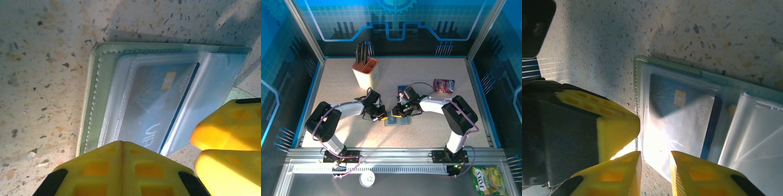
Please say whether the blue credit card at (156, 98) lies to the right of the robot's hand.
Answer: Yes
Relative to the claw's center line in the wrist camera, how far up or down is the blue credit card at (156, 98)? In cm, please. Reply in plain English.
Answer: Should be 2 cm up.
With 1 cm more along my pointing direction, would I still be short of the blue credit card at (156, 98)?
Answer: Yes
